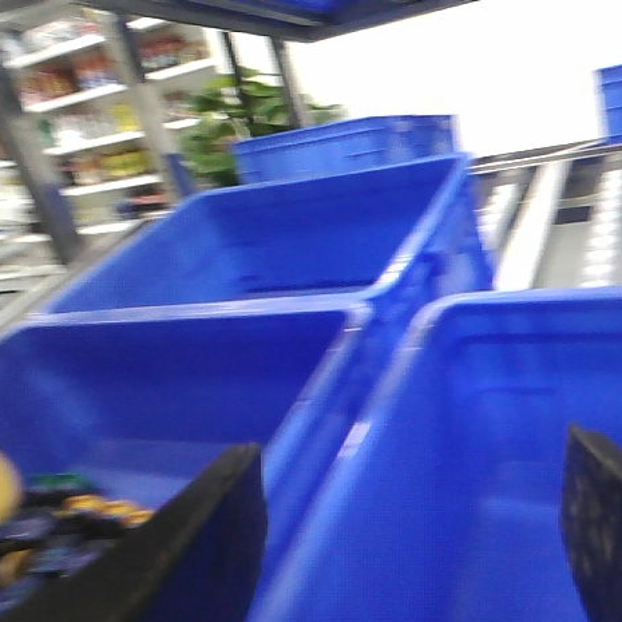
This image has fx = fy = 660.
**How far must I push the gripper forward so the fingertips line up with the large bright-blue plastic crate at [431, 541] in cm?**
25.3 cm.

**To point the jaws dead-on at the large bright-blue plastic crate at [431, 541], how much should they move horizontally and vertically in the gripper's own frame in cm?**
Right 1.7 cm / down 22.4 cm.

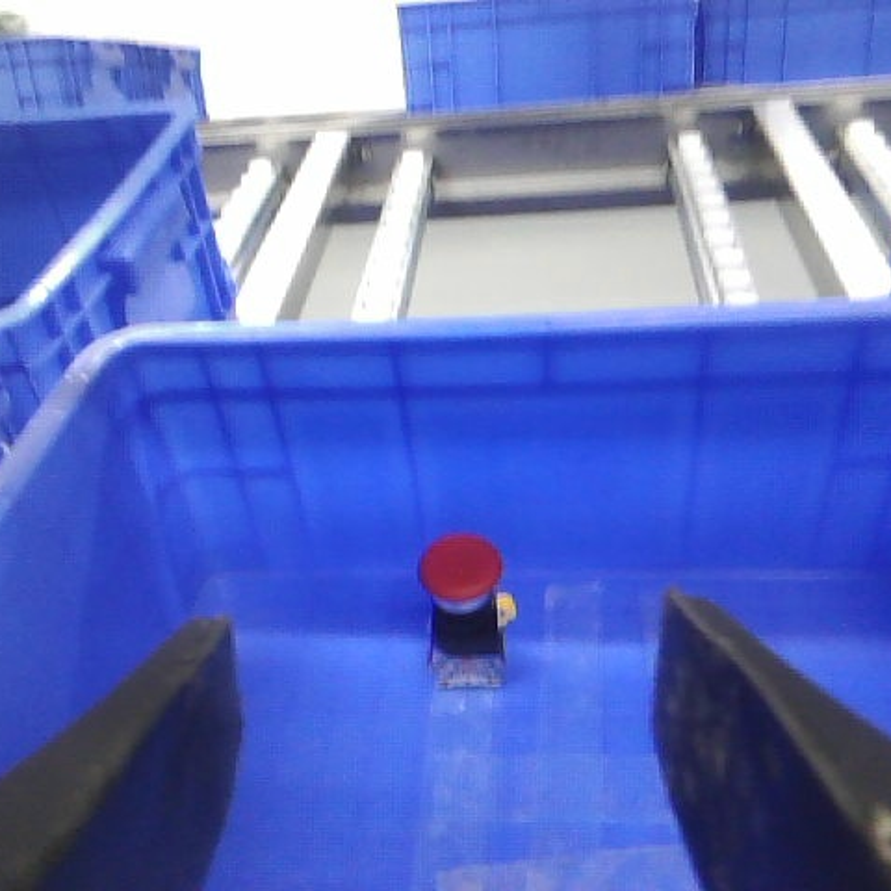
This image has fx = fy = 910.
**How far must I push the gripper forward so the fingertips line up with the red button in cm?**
26.9 cm.

